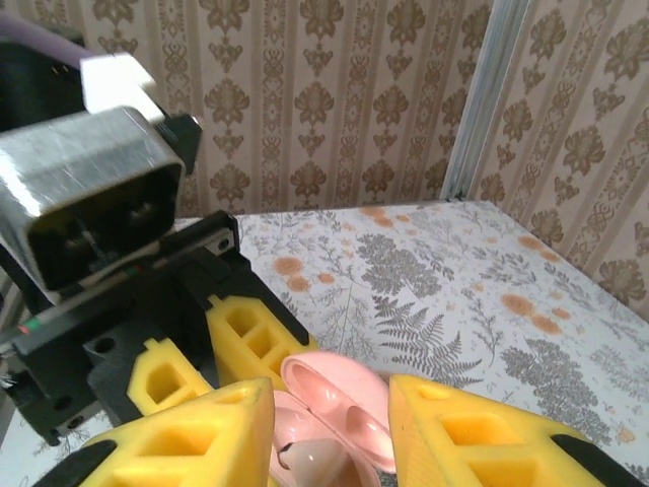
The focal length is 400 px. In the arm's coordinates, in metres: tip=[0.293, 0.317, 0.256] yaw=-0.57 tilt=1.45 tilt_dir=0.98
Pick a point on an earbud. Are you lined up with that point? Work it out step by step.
Earbud: pixel (314, 461)
Where the gripper would land if lowered vertically: (317, 474)
Gap right in the image ~ -0.001 m
Gap up in the image ~ 0.003 m
Image right, in the arm's axes = (cos(yaw), sin(yaw)) = (cos(-0.57), sin(-0.57)) = (0.842, -0.540)
Image up, in the arm's axes = (-sin(yaw), cos(yaw)) = (0.540, 0.842)
Move = gap right * image right + gap up * image up = -0.001 * (0.842, -0.540) + 0.003 * (0.540, 0.842) = (0.001, 0.003) m
New position = tip + move = (0.293, 0.317) + (0.001, 0.003) = (0.294, 0.320) m
Length of the move = sqrt(0.001**2 + 0.003**2) = 0.003 m
Lined up (within 0.02 m)? 0.003 < 0.02, so yes
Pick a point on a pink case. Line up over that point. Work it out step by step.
Pink case: pixel (337, 400)
Where the gripper would land if lowered vertically: (317, 474)
Gap right in the image ~ 0.005 m
Gap up in the image ~ 0.018 m
Image right, in the arm's axes = (cos(yaw), sin(yaw)) = (cos(-0.57), sin(-0.57)) = (0.842, -0.540)
Image up, in the arm's axes = (-sin(yaw), cos(yaw)) = (0.540, 0.842)
Move = gap right * image right + gap up * image up = 0.005 * (0.842, -0.540) + 0.018 * (0.540, 0.842) = (0.014, 0.012) m
New position = tip + move = (0.293, 0.317) + (0.014, 0.012) = (0.307, 0.329) m
Length of the move = sqrt(0.014**2 + 0.012**2) = 0.018 m
Lined up already (within 0.02 m)? 0.018 < 0.02, so yes
